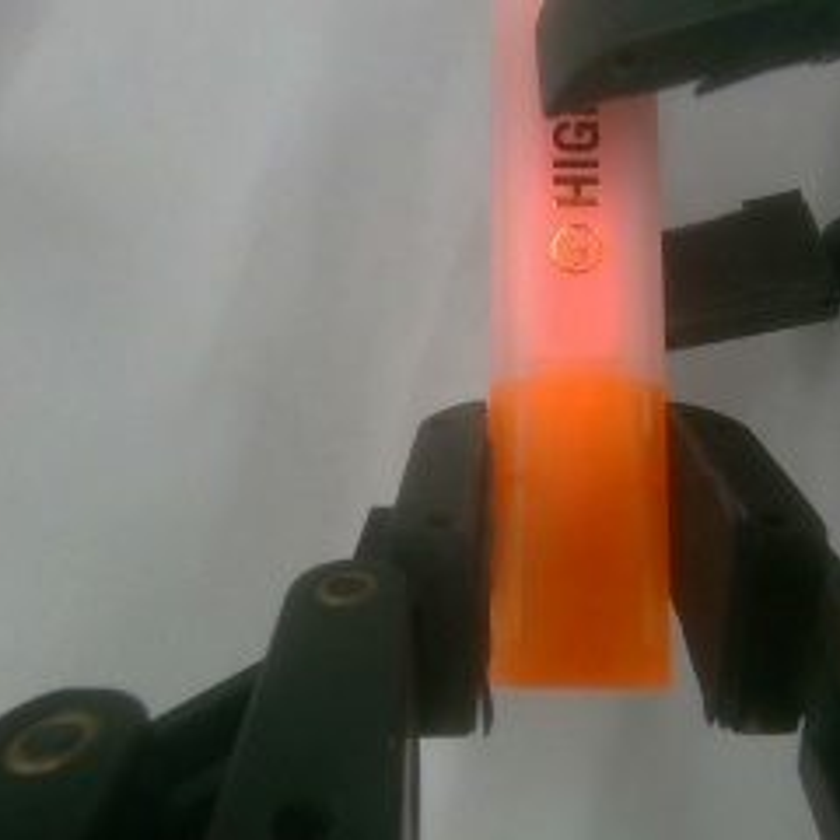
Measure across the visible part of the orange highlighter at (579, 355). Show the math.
Actual size ≈ 6.4 cm
Opposite edges: (579, 113), (579, 687)
Size in the image = 687 - 113 = 574 px
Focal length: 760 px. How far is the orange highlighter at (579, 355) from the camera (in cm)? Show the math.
Distance from the camera = focal length * actual size / size in the image = 760 * 6.4 / 574 = 8.5 cm
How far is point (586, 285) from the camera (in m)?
0.085
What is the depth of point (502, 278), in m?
0.088
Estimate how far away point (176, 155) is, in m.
0.183
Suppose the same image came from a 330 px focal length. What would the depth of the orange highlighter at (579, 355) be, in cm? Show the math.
Distance from the camera = focal length * actual size / size in the image = 330 * 6.4 / 574 = 3.7 cm
